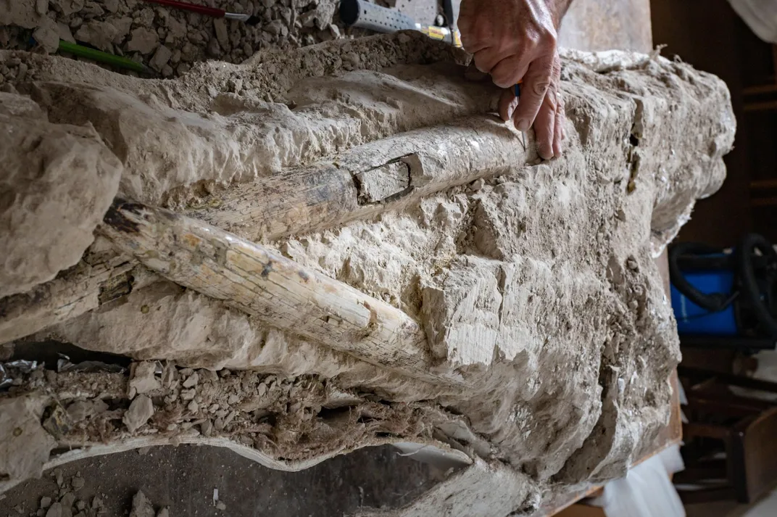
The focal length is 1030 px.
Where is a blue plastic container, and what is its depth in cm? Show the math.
Position in the image: (700, 315)
Endpoints: (701, 334), (709, 270)
Size in pixels = √((709 − 701)² + (334 − 270)²) = 64 px
Actual size ≈ 19.0 cm
Distance from the camera = focal length × actual size ÷ size in pixels = 1030 × 19.0 ÷ 64 = 305.8 cm
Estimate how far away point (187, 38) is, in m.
1.79
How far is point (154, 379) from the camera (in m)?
1.42
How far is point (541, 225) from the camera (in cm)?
178.5
